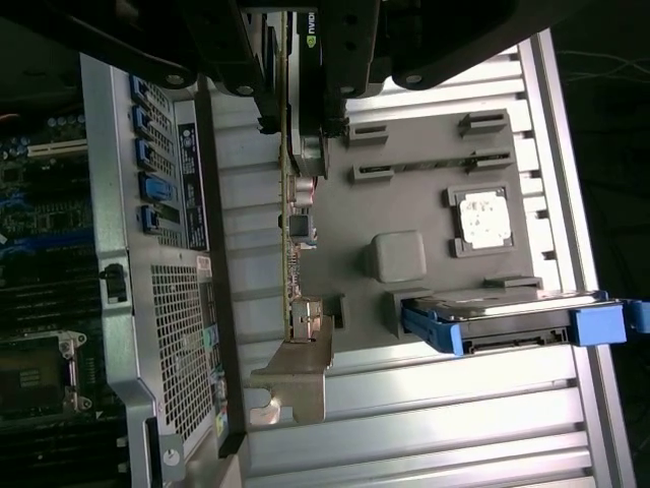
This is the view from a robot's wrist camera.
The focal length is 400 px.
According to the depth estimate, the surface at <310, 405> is 0.129 meters from the camera.
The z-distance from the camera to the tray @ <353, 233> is 0.375 meters.
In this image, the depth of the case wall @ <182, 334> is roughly 0.269 meters.
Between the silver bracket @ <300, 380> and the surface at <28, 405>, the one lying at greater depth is the surface at <28, 405>.
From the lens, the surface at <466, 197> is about 0.362 meters away.
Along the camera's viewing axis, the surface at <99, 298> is 0.350 meters out.
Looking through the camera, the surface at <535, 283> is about 0.332 meters away.
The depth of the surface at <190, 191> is 0.363 meters.
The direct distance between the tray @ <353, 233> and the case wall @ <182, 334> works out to 0.177 meters.
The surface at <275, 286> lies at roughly 0.373 meters from the camera.
